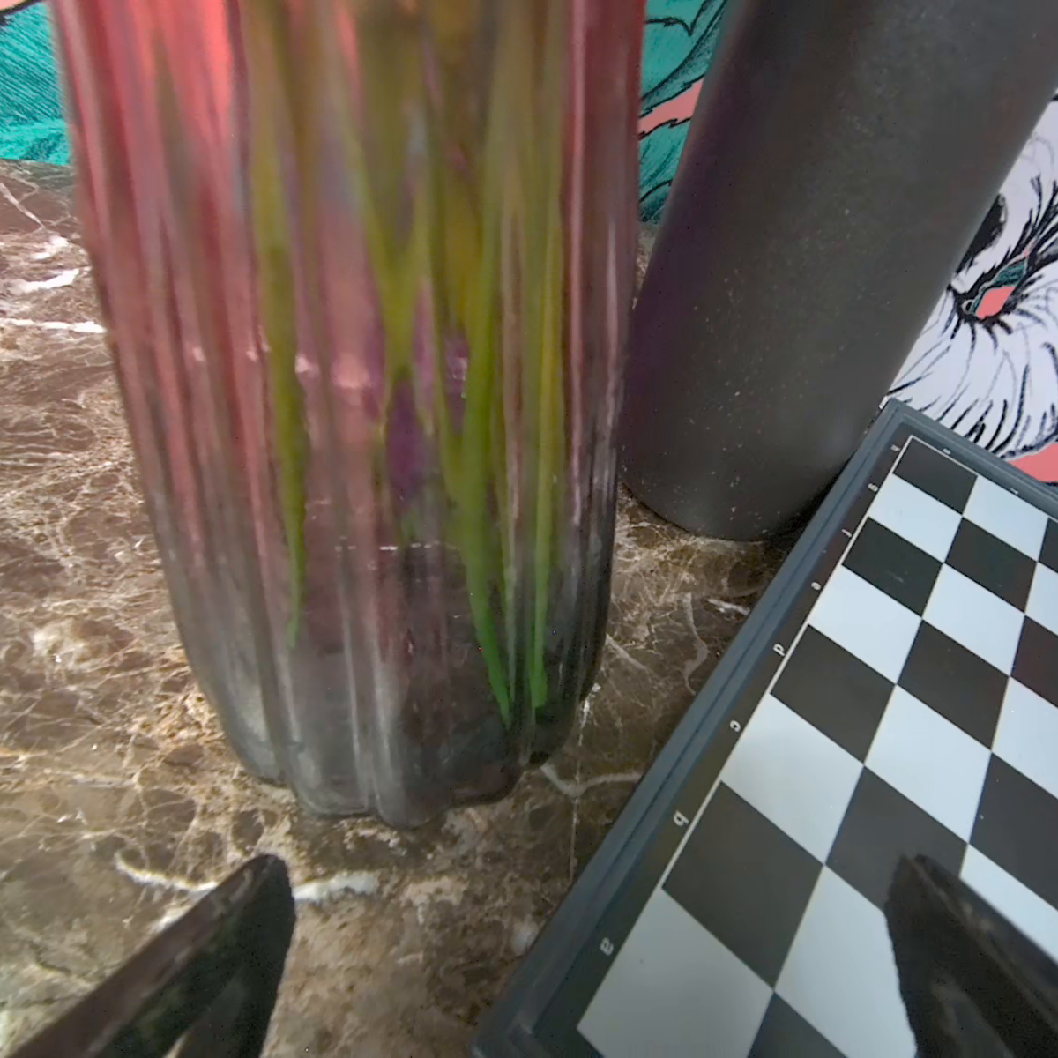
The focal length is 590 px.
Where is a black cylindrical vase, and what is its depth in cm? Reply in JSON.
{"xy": [867, 112], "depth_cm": 13.7}
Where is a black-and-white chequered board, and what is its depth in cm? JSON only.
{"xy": [972, 711], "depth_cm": 16.6}
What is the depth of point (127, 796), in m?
0.150
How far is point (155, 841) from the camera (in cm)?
14.6
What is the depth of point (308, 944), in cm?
13.9
